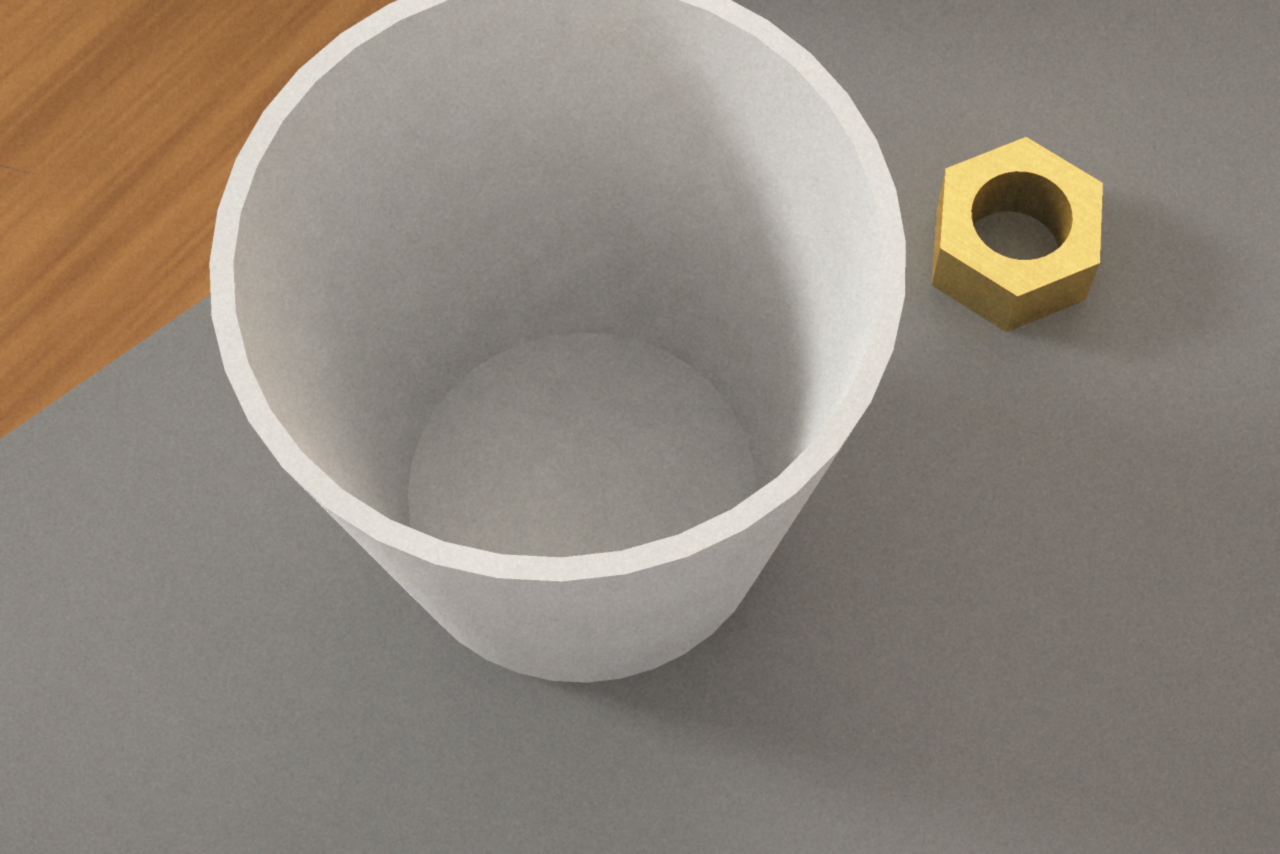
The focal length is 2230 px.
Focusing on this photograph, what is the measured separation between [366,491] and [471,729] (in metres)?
0.044

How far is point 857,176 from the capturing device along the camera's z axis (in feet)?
0.943

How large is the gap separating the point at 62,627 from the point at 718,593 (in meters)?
0.112

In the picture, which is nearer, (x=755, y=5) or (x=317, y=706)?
(x=317, y=706)

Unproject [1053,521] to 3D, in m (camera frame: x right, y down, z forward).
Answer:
(0.066, 0.015, 0.355)

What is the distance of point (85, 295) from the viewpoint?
14.74 inches

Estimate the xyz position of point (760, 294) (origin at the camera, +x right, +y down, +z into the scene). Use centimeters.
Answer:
(1.8, -2.0, 33.1)

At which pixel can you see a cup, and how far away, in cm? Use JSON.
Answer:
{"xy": [560, 309], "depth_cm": 36.0}

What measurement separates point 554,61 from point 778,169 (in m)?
0.035

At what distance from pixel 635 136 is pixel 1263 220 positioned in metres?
0.119

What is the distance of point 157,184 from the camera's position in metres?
0.383

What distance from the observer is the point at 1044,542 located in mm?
354

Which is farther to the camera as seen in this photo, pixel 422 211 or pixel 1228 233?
pixel 1228 233

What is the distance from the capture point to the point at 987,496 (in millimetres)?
357

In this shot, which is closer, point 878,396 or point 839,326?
point 839,326

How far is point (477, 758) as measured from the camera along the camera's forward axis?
0.341 metres

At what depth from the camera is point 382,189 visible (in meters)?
0.316

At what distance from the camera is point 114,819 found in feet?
1.110
